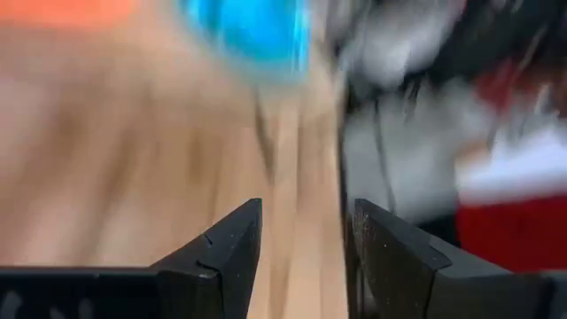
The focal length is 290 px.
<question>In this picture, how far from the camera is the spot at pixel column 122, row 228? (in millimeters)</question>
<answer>Somewhere near 271 mm.</answer>
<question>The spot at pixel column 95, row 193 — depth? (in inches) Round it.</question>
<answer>The spot at pixel column 95, row 193 sits about 11 in away.</answer>
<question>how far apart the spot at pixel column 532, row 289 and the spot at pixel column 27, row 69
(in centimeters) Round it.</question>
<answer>It's about 39 cm.</answer>
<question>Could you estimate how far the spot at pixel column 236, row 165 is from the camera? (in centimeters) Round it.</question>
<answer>38 cm from the camera.</answer>
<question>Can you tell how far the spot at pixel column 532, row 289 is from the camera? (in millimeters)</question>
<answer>Maybe 39 mm.</answer>
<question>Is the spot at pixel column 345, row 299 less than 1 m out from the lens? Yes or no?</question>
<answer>Yes</answer>
